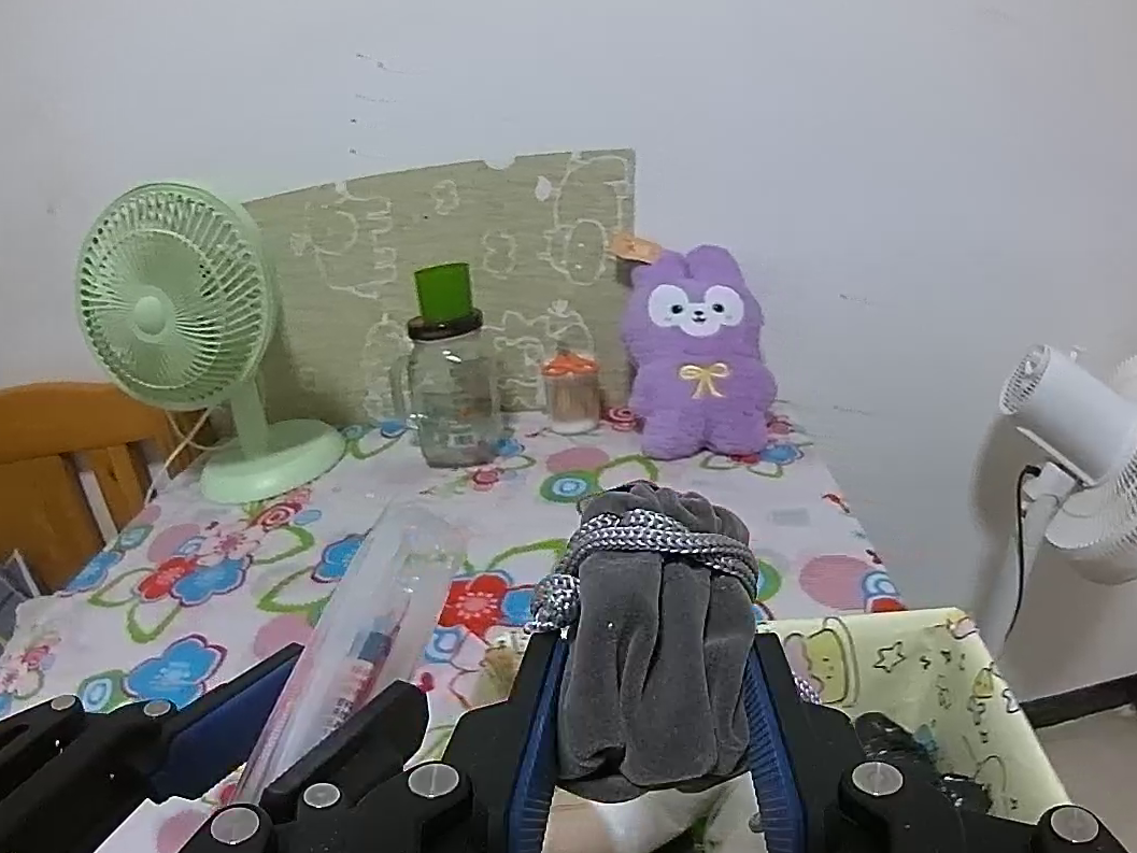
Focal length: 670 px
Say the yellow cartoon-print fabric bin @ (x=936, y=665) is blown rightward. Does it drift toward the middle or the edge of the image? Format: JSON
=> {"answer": "the edge"}
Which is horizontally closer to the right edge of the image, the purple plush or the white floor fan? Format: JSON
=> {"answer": "the white floor fan"}
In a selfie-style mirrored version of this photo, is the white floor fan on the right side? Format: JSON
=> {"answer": "no"}
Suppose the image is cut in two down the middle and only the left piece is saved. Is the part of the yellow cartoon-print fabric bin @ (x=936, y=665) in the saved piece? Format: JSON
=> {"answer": "no"}
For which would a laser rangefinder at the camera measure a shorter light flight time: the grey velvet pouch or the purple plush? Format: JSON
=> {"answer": "the grey velvet pouch"}
